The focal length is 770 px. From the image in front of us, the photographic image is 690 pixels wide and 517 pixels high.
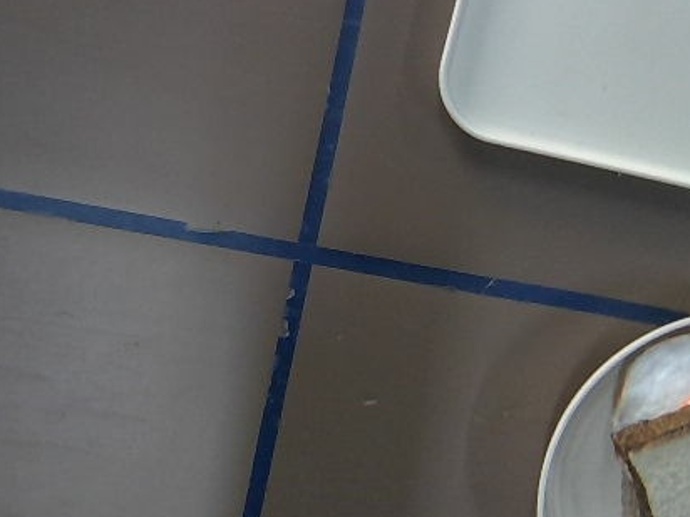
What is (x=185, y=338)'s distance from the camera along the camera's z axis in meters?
0.401

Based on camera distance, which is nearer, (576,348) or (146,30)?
(146,30)

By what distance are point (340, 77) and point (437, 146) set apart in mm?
60

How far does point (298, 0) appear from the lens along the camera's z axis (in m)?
0.383

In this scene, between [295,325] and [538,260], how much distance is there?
13.1cm

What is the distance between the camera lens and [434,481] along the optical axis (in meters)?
0.424

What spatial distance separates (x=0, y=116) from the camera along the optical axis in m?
0.377

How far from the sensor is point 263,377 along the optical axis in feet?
1.337

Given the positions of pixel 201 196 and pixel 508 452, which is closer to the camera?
pixel 201 196

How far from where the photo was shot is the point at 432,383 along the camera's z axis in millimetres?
417

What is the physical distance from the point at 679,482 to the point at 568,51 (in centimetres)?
22.2

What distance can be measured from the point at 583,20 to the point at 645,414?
0.200m

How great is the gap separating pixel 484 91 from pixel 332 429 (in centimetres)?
19.3

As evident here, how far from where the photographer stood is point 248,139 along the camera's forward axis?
390mm

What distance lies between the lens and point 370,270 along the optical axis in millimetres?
405

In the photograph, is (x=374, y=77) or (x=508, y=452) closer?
(x=374, y=77)

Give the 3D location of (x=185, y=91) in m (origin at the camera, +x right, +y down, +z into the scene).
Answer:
(-0.080, -0.084, 0.383)

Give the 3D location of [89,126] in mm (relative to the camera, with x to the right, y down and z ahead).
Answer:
(-128, -66, 381)

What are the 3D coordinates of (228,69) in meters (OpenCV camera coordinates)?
(-0.058, -0.094, 0.384)

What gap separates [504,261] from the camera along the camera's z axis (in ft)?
1.347

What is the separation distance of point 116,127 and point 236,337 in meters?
0.123
